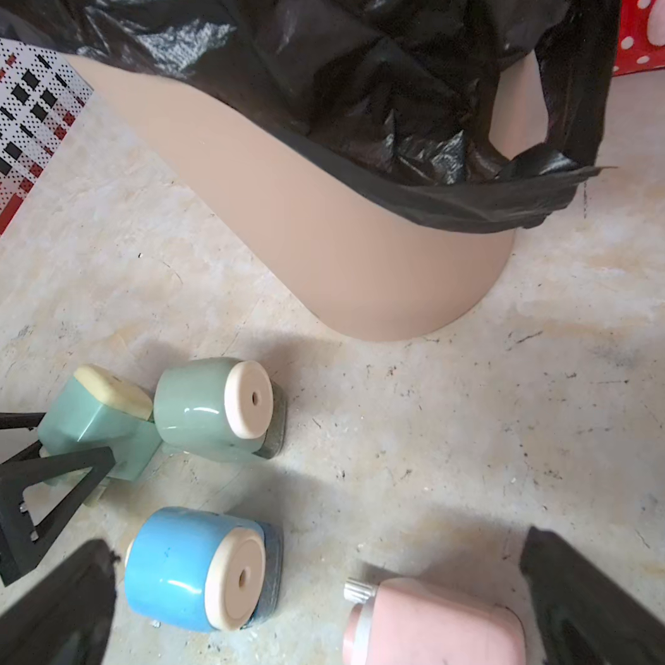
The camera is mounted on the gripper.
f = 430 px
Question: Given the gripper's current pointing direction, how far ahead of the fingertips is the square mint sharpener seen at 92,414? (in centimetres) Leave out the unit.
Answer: 19.4

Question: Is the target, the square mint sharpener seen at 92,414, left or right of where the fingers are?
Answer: left

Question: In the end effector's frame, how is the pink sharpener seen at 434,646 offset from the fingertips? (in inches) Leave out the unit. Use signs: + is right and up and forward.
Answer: (2.0, -4.3, 1.8)

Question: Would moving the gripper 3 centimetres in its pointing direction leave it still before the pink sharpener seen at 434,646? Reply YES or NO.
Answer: YES.

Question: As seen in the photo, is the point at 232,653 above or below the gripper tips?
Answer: Below.

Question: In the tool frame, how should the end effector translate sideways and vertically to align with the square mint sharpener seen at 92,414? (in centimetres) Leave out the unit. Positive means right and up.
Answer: (-16.9, -10.7)

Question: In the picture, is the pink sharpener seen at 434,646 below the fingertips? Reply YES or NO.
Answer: YES.

